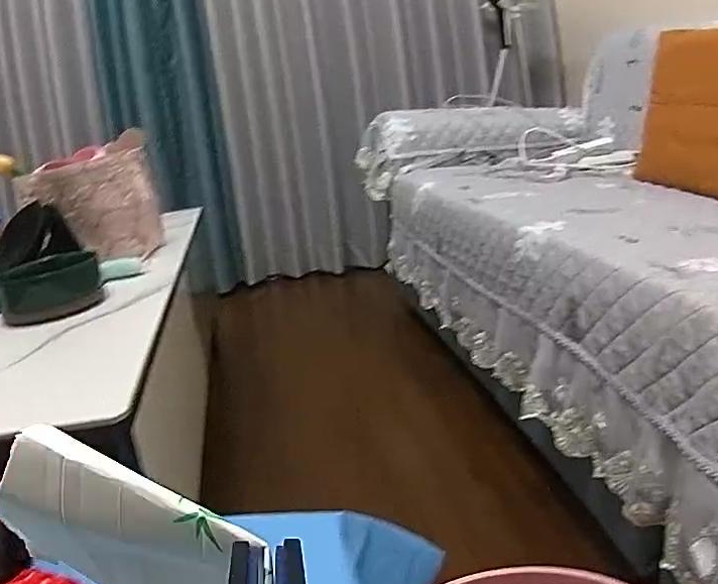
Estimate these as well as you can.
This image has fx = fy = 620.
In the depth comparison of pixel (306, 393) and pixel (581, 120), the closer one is pixel (306, 393).
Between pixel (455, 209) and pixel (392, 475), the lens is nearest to pixel (392, 475).
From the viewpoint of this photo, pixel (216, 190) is 2.17m away.
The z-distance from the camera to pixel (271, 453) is 1.14m.
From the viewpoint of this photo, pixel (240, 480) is 1.05m away.
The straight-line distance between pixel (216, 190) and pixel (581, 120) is 1.27m.
